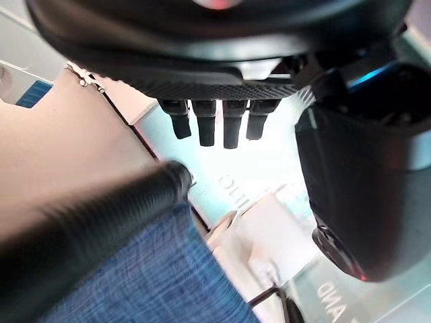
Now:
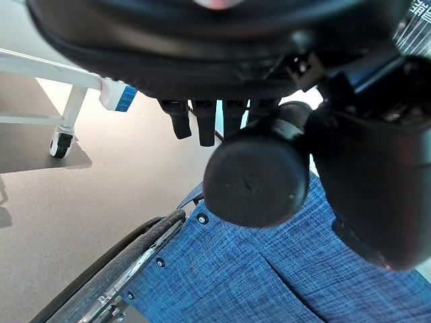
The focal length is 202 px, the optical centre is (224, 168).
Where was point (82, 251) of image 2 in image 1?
out of view
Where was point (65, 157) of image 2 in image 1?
out of view
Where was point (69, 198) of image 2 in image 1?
out of view
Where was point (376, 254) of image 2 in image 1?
on the gripper
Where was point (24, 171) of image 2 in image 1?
out of view
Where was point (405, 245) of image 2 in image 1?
on the gripper
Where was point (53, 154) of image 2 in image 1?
out of view
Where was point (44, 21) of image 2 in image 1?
on the gripper
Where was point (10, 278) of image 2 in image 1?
out of view
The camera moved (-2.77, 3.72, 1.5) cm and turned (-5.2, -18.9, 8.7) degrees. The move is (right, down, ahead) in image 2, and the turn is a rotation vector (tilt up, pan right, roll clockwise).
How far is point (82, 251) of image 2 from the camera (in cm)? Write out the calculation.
Match in image 1: out of view, so can't triangulate
Depth ~ 62.6 cm
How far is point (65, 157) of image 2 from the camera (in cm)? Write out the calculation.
Match in image 1: out of view, so can't triangulate
Depth ~ 82.4 cm
